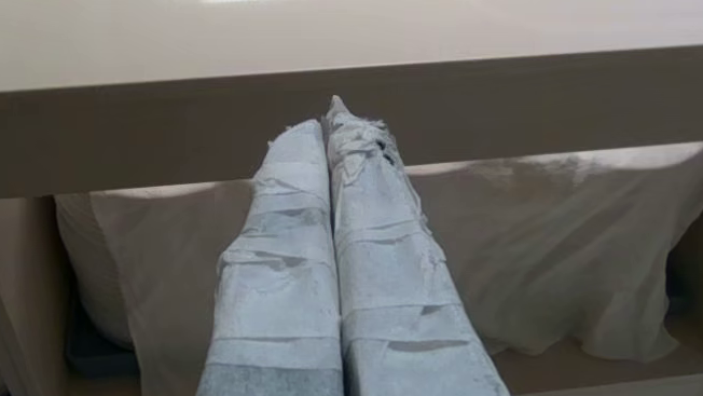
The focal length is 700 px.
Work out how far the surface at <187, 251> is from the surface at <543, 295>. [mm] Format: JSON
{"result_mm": 431}
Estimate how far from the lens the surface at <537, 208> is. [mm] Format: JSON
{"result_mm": 767}
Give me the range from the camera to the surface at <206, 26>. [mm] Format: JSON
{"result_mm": 492}
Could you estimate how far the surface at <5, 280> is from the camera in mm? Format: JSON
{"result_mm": 580}
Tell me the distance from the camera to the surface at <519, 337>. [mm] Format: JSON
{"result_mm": 871}
